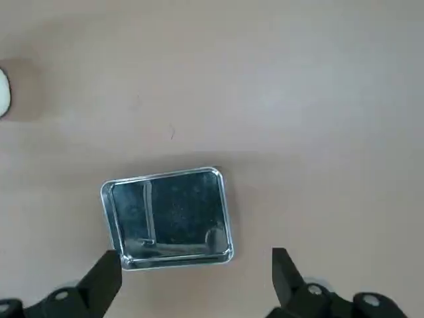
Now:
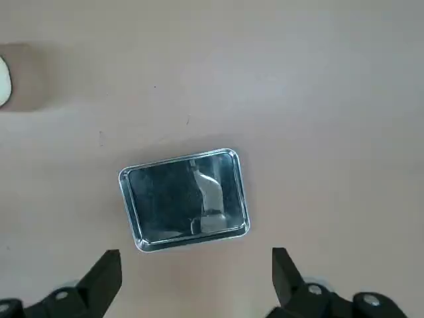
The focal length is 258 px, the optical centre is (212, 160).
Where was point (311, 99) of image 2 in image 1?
[307, 117]
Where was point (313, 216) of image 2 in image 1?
[308, 248]
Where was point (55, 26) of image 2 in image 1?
[51, 41]
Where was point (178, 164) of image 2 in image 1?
[161, 181]
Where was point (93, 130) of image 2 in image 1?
[81, 142]
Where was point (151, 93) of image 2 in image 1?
[137, 106]
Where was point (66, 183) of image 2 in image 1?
[55, 193]
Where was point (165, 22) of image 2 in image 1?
[152, 35]
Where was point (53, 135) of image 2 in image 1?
[46, 145]
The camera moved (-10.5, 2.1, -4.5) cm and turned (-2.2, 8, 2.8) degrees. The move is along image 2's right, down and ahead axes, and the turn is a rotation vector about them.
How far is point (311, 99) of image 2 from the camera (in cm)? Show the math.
Match in image 1: (307, 117)
Lens distortion: small
With the camera's turn undone = (307, 117) rotated by (2.2, -8, -2.8) degrees = (266, 105)
Shift in x = 266 − 311 = -45 px
Pixels from centre = 266 − 212 = 54 px
Depth = (focal length × move right − pixels from centre × move ahead) ÷ shift = (258 × (-10.5) − 54 × (-4.5)) ÷ (-45) = (-2709 − (-243)) ÷ (-45) = -2466 ÷ (-45) = 54.8 cm
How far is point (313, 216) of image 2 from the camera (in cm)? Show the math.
Match in image 1: (308, 248)
Lens distortion: small
With the camera's turn undone = (308, 248) rotated by (2.2, -8, -2.8) degrees = (272, 230)
Shift in x = 272 − 313 = -41 px
Pixels from centre = 272 − 212 = 60 px
Depth = (focal length × move right − pixels from centre × move ahead) ÷ shift = (258 × (-10.5) − 60 × (-4.5)) ÷ (-41) = (-2709 − (-270)) ÷ (-41) = -2439 ÷ (-41) = 59.5 cm
